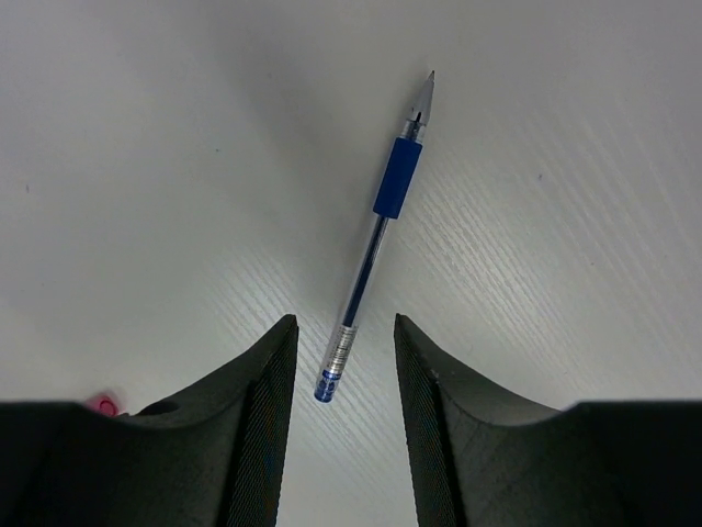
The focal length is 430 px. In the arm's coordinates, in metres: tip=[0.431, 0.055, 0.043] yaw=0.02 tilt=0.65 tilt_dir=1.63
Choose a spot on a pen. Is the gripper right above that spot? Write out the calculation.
Pen: pixel (406, 153)
Going straight down, the gripper lands at: (346, 299)
Error right in the picture ≈ 0.022 m
Error up in the picture ≈ 0.059 m
Picture right, in the arm's axes = (cos(yaw), sin(yaw)) = (cos(0.02), sin(0.02)) = (1.000, 0.020)
Picture up, in the arm's axes = (-sin(yaw), cos(yaw)) = (-0.020, 1.000)
Move = error right × picture right + error up × picture up = 0.022 × (1.000, 0.020) + 0.059 × (-0.020, 1.000) = (0.021, 0.059) m
Target = tip + move = (0.431, 0.055) + (0.021, 0.059) = (0.452, 0.114) m
Length of the move = √(0.021² + 0.059²) = 0.063 m
Lined up (within 0.02 m)? 0.063 ≥ 0.02, so no
